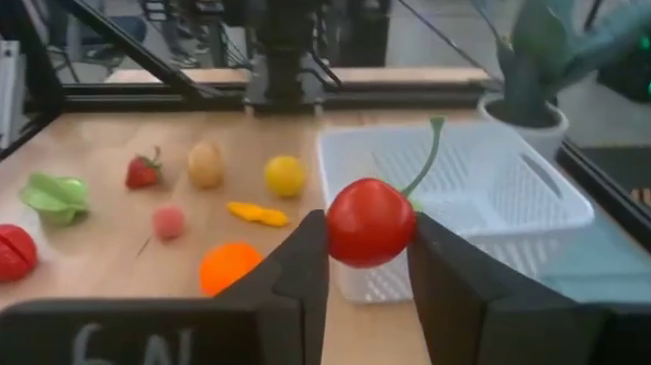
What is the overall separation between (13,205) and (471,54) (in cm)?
320.0

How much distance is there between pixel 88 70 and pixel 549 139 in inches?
90.95

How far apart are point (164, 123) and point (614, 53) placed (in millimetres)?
560

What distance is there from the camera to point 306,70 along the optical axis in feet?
1.815

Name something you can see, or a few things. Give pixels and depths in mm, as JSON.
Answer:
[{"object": "red cherry", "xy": [369, 223], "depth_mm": 93}]

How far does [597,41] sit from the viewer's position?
331 millimetres

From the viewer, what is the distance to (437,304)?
0.262 ft

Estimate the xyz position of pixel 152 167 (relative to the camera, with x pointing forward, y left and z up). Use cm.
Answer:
(40.8, 19.6, 1.8)

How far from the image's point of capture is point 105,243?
0.343m

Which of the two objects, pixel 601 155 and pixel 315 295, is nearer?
pixel 315 295

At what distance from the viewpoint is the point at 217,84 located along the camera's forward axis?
2.000 feet

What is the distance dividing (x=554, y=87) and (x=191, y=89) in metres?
0.486

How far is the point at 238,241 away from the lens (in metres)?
0.346

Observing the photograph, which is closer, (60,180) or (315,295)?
(315,295)

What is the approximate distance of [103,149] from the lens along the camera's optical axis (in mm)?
480

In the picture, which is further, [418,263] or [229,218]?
[229,218]

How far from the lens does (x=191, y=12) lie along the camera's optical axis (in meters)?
0.308

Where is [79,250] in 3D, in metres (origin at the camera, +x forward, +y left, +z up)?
(0.335, 0.228, -0.063)
